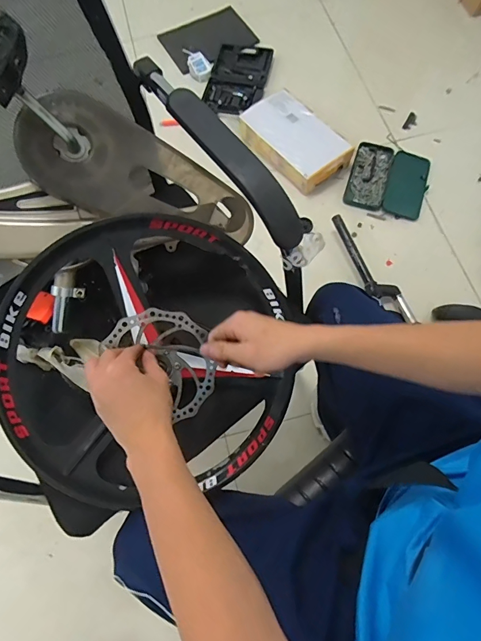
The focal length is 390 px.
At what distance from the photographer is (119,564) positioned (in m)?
0.516

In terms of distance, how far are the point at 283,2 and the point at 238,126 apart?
0.789m

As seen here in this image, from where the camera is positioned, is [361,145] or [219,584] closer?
[219,584]

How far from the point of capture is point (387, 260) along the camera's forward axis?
1.189m

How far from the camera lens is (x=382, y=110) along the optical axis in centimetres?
140.5

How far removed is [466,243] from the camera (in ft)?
4.077

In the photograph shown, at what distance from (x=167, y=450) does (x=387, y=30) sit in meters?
1.746

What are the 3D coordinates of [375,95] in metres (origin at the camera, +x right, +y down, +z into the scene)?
(0.486, -0.810, 1.402)

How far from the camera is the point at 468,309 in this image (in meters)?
1.063

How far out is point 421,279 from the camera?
1159mm

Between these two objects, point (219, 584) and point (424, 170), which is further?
point (424, 170)

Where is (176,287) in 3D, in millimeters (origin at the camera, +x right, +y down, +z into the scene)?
(-108, -56, 663)

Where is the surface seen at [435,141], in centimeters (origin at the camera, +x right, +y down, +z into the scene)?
(68.8, -63.1, 137.0)

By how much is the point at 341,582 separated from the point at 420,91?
1581 mm

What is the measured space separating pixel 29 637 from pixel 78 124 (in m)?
1.099

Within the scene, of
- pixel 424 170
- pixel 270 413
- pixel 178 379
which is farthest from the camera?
pixel 424 170

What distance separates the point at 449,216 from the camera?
1243mm

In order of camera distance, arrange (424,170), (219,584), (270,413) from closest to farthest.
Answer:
(219,584) < (270,413) < (424,170)

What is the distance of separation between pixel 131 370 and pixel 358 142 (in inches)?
48.94

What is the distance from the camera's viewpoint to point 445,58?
57.88 inches

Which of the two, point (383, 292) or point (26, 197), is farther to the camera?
point (383, 292)

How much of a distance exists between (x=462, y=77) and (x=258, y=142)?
0.853 meters

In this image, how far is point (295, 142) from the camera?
4.179 ft
